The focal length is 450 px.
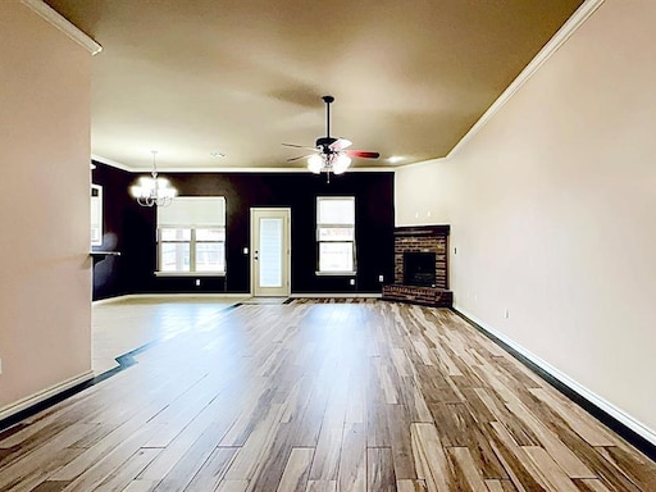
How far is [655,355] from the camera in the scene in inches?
95.8

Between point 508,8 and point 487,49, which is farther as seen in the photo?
point 487,49

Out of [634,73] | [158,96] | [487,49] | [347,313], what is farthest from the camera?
[347,313]

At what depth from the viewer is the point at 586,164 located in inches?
128

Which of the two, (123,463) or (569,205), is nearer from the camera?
(123,463)

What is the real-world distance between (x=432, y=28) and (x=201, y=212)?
789cm

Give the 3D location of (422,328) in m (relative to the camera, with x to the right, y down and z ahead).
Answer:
(1.32, 1.16, 6.29)

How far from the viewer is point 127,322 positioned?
6996 millimetres

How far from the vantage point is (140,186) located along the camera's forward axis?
411 inches

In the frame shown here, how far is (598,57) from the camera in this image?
3078 mm

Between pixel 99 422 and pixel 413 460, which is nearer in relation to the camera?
pixel 413 460

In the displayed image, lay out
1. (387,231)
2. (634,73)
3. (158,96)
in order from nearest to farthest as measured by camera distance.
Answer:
(634,73)
(158,96)
(387,231)

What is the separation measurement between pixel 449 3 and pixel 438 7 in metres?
0.08

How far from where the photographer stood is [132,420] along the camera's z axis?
299cm

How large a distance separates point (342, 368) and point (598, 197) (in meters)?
2.54

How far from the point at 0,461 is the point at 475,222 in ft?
19.7

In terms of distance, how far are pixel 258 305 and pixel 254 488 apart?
695 centimetres

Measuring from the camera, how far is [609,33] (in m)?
2.95

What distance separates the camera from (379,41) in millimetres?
3936

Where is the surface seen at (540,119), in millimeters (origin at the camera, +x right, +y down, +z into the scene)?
(1989, -1183, 4180)

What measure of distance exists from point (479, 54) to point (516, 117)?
3.33ft

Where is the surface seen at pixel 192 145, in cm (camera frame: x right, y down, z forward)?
(-237, -177, 805)

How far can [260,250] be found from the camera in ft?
34.5
